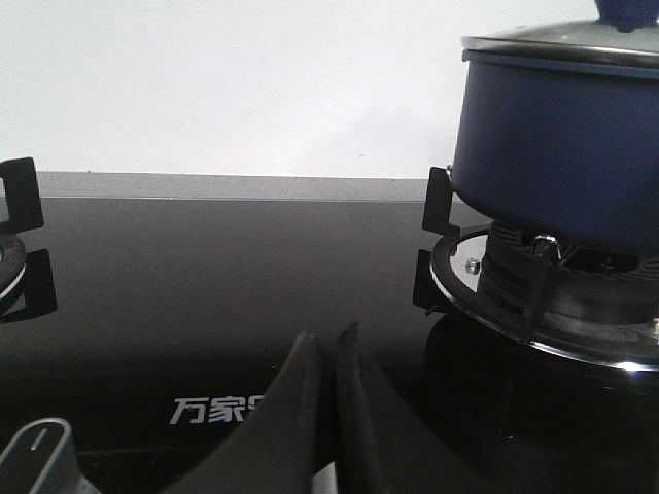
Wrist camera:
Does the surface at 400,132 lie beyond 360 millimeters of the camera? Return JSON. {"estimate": true}
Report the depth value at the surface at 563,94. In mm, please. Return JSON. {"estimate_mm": 226}
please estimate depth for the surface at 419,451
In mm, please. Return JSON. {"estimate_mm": 64}
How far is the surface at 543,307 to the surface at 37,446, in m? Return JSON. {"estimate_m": 0.236}
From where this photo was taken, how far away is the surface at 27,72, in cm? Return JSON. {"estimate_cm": 48.0}
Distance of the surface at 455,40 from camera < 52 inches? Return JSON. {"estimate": true}
